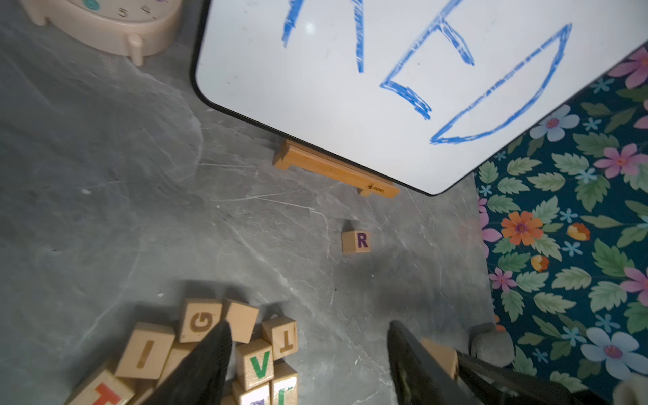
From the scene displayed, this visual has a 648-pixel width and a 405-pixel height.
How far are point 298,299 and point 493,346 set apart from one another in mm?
515

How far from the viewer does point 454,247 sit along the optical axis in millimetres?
532

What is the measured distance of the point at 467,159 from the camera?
1.140 feet

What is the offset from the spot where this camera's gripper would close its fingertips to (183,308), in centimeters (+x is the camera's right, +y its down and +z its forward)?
(-11.7, 3.8, 10.9)

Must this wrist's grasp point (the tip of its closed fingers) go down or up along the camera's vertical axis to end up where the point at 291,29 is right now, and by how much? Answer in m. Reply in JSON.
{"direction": "up", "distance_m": 0.179}

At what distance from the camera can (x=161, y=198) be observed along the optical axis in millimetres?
222

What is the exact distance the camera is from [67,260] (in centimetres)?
18.0

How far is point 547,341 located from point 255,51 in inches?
32.43

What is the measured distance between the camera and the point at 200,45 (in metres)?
0.175

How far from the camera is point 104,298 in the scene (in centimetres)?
18.7

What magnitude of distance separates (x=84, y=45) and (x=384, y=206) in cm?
42.2

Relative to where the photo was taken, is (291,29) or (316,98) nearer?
(291,29)

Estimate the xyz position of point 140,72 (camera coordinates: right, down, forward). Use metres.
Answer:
(-0.176, -0.126, 0.231)

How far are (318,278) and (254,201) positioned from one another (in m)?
0.128

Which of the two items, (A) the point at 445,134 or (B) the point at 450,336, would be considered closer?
(A) the point at 445,134

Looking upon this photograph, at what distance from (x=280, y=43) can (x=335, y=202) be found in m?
0.212

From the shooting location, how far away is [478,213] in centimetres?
64.7

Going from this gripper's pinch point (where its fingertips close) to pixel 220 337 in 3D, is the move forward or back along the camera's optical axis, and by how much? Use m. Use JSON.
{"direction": "back", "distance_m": 0.018}

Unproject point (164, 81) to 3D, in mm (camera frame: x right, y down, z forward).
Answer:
(-159, -123, 242)

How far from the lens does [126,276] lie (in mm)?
197

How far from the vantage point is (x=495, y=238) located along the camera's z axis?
655 millimetres

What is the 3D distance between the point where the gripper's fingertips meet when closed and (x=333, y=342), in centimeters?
24.4

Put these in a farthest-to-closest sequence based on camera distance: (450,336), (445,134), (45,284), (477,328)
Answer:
(477,328) > (450,336) > (445,134) > (45,284)

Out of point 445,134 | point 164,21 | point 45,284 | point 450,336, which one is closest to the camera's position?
point 45,284

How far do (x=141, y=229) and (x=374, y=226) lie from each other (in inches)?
12.49

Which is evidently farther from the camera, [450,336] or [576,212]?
[576,212]

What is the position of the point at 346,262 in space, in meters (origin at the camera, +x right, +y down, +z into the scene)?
(0.048, 0.082, 0.339)
